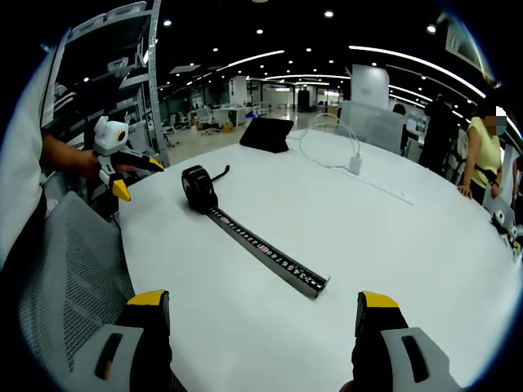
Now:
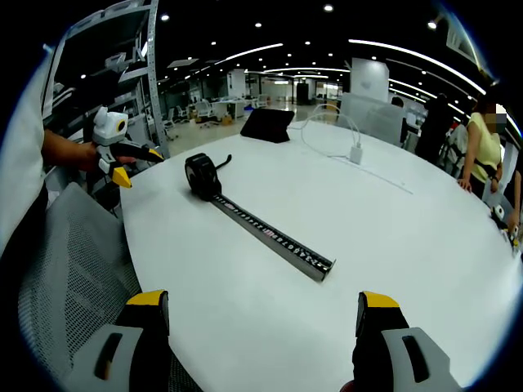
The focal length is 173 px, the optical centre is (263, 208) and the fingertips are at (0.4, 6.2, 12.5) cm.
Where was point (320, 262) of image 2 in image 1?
[314, 280]
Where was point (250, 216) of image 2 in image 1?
[245, 231]
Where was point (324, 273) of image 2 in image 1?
[317, 291]
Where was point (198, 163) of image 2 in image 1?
[194, 176]
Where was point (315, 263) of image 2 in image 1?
[309, 280]
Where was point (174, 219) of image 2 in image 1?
[171, 230]
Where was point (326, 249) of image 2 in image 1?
[321, 266]
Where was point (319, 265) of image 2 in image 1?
[312, 283]
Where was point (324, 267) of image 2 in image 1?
[318, 285]
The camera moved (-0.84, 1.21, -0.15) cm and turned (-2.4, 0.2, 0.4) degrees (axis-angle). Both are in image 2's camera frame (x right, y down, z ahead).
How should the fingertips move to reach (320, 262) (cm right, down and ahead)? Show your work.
Match in image 1: (314, 280)
Lens distortion: small
Without the rotation = (314, 280) rotated by (2.4, -0.2, -0.4) degrees = (313, 271)
Disparity in y = 271 − 262 = 9 px, too small to triangulate
Depth by eye ≈ 20.0 cm
Right of the camera ≈ 7.1 cm
Down from the camera ≈ 6.7 cm
Offset = (right, down, depth) − fingertips = (7.1, 6.7, 20.0) − (0.4, 6.2, 12.5) = (6.7, 0.5, 7.5) cm
Between the fingers? no
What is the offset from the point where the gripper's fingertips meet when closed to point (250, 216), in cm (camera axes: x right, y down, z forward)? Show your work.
Match in image 1: (245, 231)
Lens distortion: small
Without the rotation = (245, 231) rotated by (2.4, -0.2, -0.4) degrees = (245, 224)
Disparity in y = 224 − 216 = 8 px, too small to triangulate
Depth by eye ≈ 27.9 cm
Right of the camera = (x − centre x) × depth ÷ focal length = (250 − 263) × 27.9 ÷ 173 = -2.1 cm
Down from the camera = (y − centre y) × depth ÷ focal length = (216 − 208) × 27.9 ÷ 173 = 1.3 cm
Offset = (right, down, depth) − fingertips = (-2.1, 1.3, 27.9) − (0.4, 6.2, 12.5) = (-2.5, -4.9, 15.4) cm
Between the fingers? no
